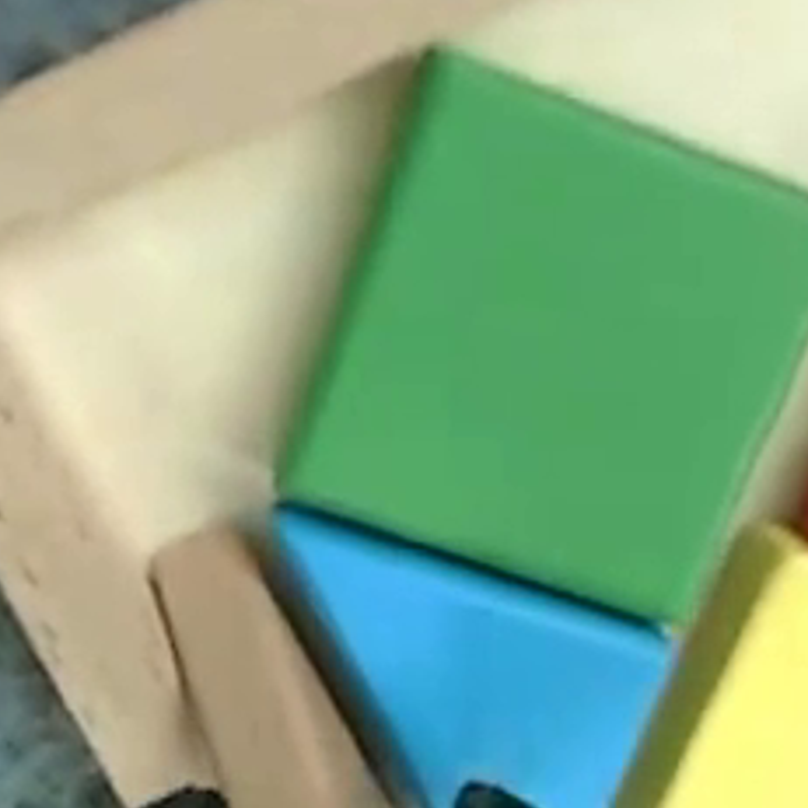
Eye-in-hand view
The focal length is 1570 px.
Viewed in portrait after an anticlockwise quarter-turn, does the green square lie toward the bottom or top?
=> top
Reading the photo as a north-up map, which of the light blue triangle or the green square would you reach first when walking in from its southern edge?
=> the light blue triangle
